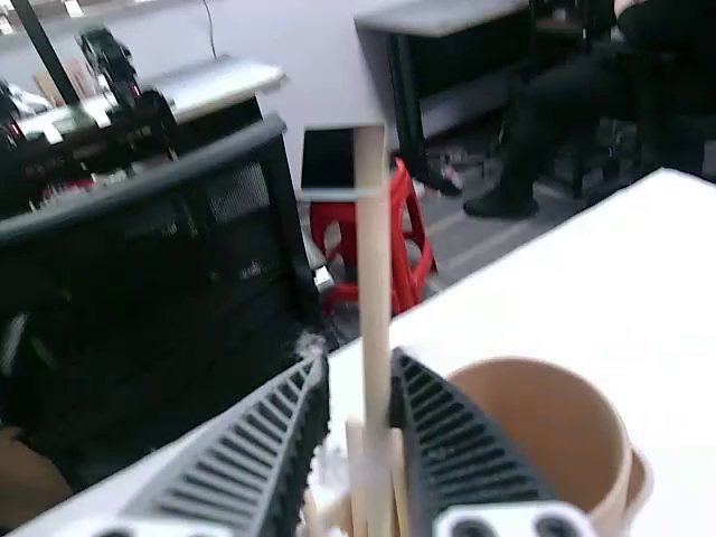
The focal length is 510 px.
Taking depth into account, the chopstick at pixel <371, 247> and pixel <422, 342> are 335 millimetres apart.
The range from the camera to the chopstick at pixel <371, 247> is 116 millimetres.
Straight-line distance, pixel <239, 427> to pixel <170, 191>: 419 millimetres.
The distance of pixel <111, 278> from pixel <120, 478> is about 195 millimetres.
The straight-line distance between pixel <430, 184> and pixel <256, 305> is 1052 millimetres.
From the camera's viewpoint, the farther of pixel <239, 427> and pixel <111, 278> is pixel <111, 278>.
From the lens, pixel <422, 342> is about 438 millimetres away.
